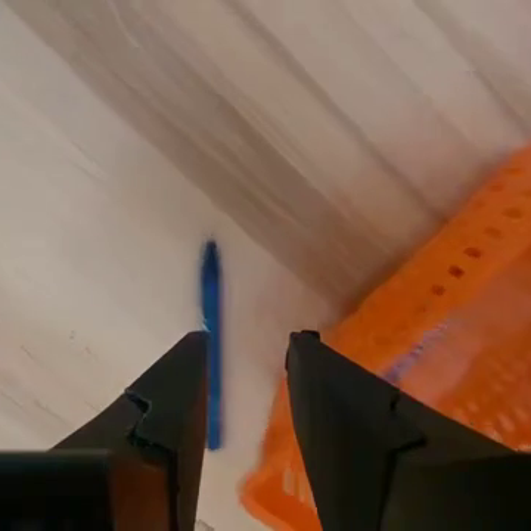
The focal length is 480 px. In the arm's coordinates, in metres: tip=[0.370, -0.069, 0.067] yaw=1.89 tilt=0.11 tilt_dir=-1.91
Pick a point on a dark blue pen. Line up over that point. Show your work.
Dark blue pen: at (211, 309)
Spot straight below the gripper: (253, 264)
Error right in the picture ≈ -0.015 m
Error up in the picture ≈ -0.017 m
Picture right, in the arm's axes = (cos(yaw), sin(yaw)) = (cos(1.89), sin(1.89)) = (-0.314, 0.949)
Picture up, in the arm's axes = (-sin(yaw), cos(yaw)) = (-0.949, -0.314)
Move = error right × picture right + error up × picture up = -0.015 × (-0.314, 0.949) + (-0.017) × (-0.949, -0.314) = (0.021, -0.009) m
Goal = tip + move = (0.370, -0.069) + (0.021, -0.009) = (0.391, -0.078) m
Length of the move = √(0.021² + (-0.009)²) = 0.023 m
Lined up to begin with (within 0.02 m)? 0.023 ≥ 0.02, so no
